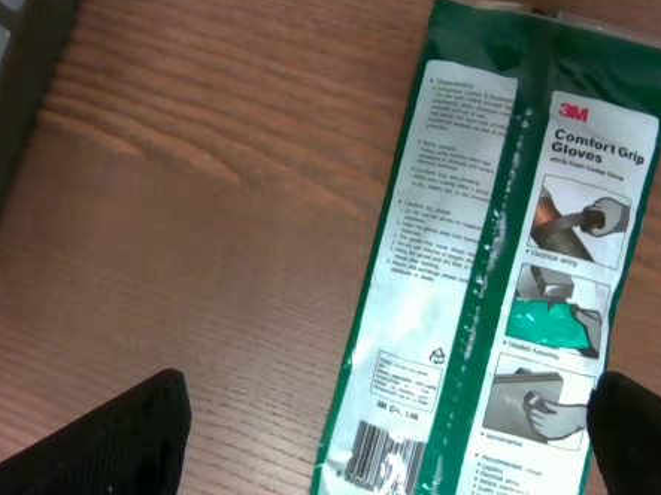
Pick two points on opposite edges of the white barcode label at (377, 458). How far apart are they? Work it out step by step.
Real size ≈ 3.5 cm
Opposite edges: (352, 451), (418, 470)
Size in pixels = sqrt((418 - 352)^2 + (470 - 451)^2) = 69 px
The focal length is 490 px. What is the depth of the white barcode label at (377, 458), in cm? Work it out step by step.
Depth = focal length * real size / size in pixels = 490 * 3.5 / 69 = 24.9 cm
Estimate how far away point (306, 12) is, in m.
0.277
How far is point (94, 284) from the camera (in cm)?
27.3
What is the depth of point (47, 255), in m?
0.275
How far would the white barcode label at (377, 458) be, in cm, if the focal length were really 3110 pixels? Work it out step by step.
Depth = focal length * real size / size in pixels = 3110 * 3.5 / 69 = 157.8 cm
